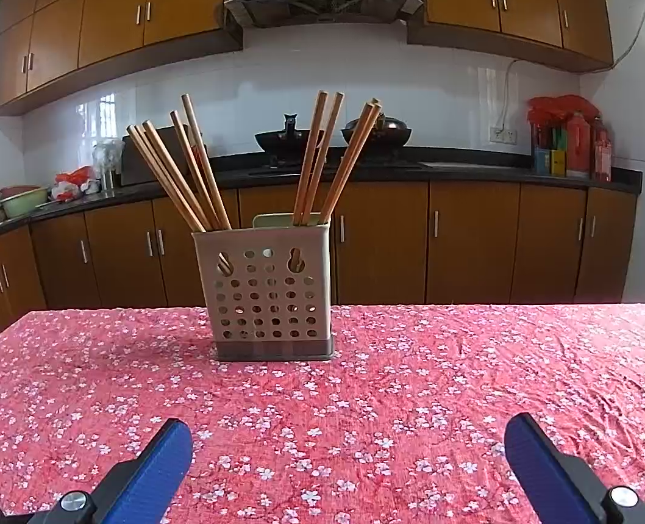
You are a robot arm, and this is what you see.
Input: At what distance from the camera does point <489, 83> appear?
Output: 182.8 centimeters
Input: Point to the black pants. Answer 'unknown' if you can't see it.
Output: unknown
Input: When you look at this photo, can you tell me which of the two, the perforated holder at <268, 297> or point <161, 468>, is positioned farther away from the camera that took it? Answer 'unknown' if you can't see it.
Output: the perforated holder at <268, 297>
